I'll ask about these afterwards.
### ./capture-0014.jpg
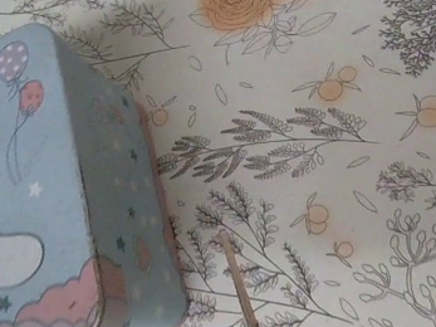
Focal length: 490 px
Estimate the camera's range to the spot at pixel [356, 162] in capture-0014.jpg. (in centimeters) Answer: around 22.0 centimeters
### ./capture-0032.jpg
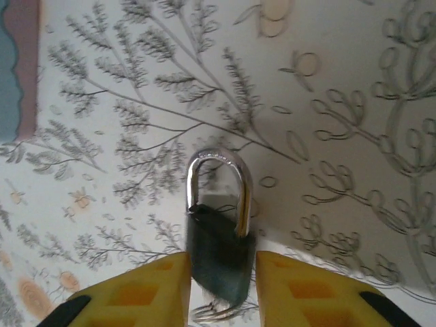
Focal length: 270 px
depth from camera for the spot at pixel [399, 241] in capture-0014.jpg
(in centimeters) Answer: around 20.4 centimeters
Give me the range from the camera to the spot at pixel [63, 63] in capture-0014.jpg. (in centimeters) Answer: around 20.2 centimeters
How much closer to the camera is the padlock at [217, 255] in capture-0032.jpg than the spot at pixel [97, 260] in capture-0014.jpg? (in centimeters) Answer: 7.4 centimeters
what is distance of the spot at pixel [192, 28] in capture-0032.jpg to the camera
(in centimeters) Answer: around 9.3 centimeters
